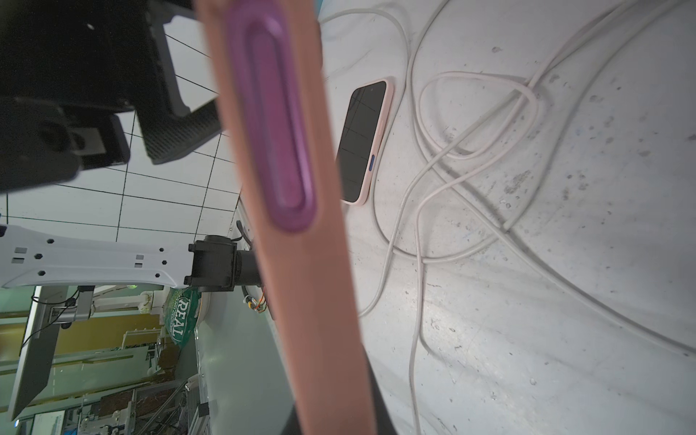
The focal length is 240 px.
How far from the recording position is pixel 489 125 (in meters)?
0.214

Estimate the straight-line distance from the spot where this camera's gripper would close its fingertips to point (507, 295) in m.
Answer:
0.156

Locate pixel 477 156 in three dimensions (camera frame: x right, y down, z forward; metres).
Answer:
(0.122, -0.051, 0.216)

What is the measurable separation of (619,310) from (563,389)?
2.25 inches

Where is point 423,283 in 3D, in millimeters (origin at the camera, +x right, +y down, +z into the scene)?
(82, 61, 241)

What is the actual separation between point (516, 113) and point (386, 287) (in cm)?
19.3

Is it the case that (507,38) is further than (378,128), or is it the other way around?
(378,128)

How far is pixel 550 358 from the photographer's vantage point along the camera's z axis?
0.162 meters

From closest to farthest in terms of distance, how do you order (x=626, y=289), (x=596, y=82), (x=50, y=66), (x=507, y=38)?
1. (x=50, y=66)
2. (x=626, y=289)
3. (x=596, y=82)
4. (x=507, y=38)

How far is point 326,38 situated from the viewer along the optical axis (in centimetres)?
46.7

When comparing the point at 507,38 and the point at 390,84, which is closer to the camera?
the point at 507,38

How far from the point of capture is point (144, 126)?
0.302 feet

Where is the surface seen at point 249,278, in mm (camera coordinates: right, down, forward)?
(-164, 104, 443)

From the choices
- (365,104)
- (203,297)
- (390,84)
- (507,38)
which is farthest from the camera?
(203,297)

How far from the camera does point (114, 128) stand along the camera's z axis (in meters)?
0.096

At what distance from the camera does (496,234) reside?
0.642ft

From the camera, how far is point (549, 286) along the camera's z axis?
0.168 metres

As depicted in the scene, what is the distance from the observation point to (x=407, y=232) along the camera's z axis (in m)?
0.264

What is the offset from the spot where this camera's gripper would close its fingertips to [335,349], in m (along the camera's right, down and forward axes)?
(-0.001, -0.030, -0.053)

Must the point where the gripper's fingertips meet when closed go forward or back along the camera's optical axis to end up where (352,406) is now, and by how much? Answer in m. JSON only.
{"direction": "back", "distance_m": 0.050}

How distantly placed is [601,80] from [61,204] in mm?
894

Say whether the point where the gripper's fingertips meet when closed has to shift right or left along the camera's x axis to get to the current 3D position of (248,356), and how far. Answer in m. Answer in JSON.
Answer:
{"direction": "left", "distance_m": 0.200}

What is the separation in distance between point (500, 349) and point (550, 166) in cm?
13.2

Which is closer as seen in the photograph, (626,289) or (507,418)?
(626,289)

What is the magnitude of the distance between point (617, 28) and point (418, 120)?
0.139 m

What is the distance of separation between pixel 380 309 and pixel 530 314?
0.141 metres

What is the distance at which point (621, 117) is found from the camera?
6.01 inches
